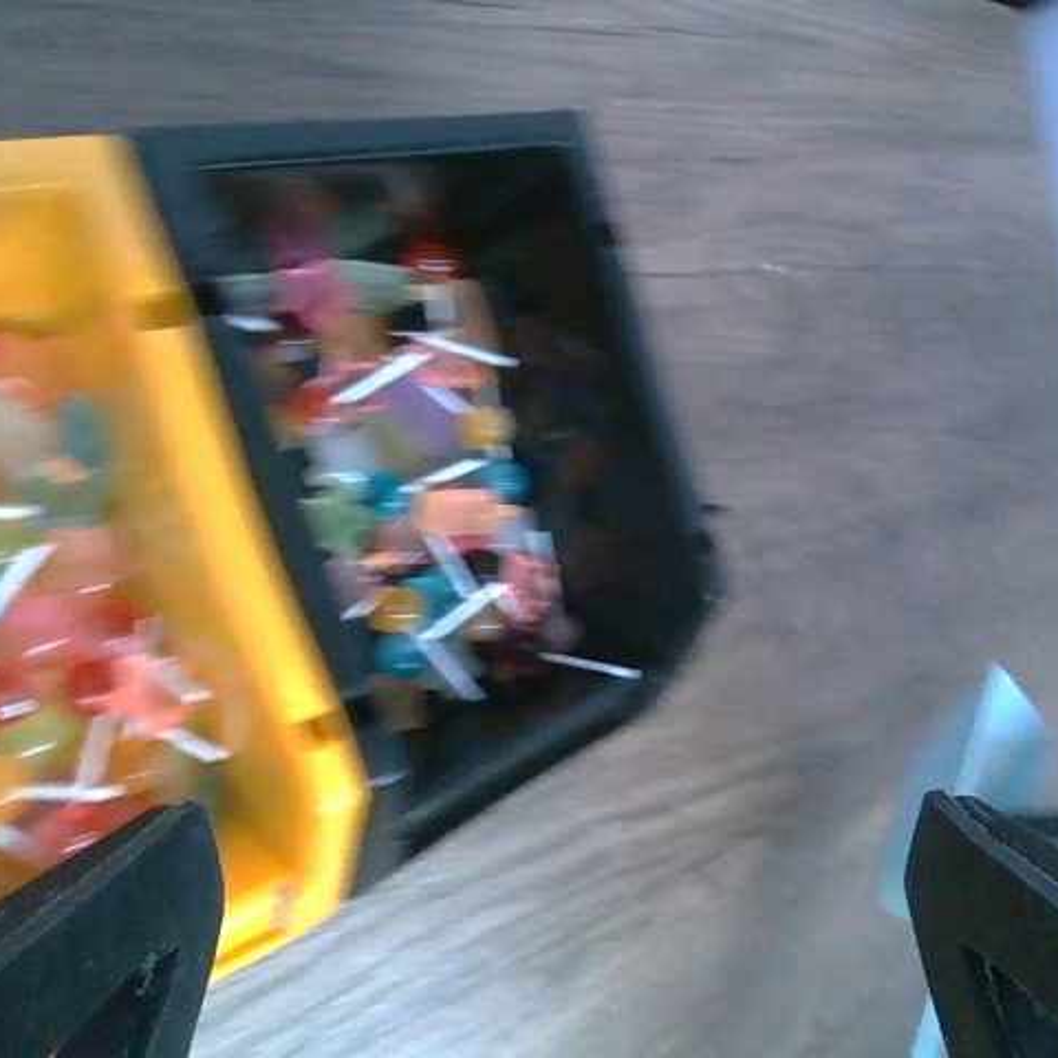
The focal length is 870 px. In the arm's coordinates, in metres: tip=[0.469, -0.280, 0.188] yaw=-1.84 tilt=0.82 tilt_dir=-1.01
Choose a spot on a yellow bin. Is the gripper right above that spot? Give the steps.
Yellow bin: pixel (34, 232)
Where the gripper would land: (268, 762)
Offset right in the picture ≈ -0.048 m
Offset up in the picture ≈ 0.108 m
Picture right, in the arm's axes = (cos(yaw), sin(yaw)) = (cos(-1.84), sin(-1.84)) = (-0.266, -0.964)
Picture up, in the arm's axes = (-sin(yaw), cos(yaw)) = (0.964, -0.266)
Move = offset right × picture right + offset up × picture up = -0.048 × (-0.266, -0.964) + 0.108 × (0.964, -0.266) = (0.117, 0.018) m
New position = tip + move = (0.469, -0.280) + (0.117, 0.018) = (0.586, -0.262) m
Distance to move = √(0.117² + 0.018²) = 0.118 m
Lined up (within 0.02 m)? 0.118 ≥ 0.02, so no
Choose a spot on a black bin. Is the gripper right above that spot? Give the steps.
Black bin: pixel (618, 501)
Where the gripper would land: (268, 762)
Offset right in the picture ≈ 0.109 m
Offset up in the picture ≈ 0.068 m
Picture right, in the arm's axes = (cos(yaw), sin(yaw)) = (cos(-1.84), sin(-1.84)) = (-0.266, -0.964)
Picture up, in the arm's axes = (-sin(yaw), cos(yaw)) = (0.964, -0.266)
Move = offset right × picture right + offset up × picture up = 0.109 × (-0.266, -0.964) + 0.068 × (0.964, -0.266) = (0.037, -0.123) m
New position = tip + move = (0.469, -0.280) + (0.037, -0.123) = (0.506, -0.403) m
Distance to move = √(0.037² + (-0.123)²) = 0.128 m
Lined up (within 0.02 m)? 0.128 ≥ 0.02, so no
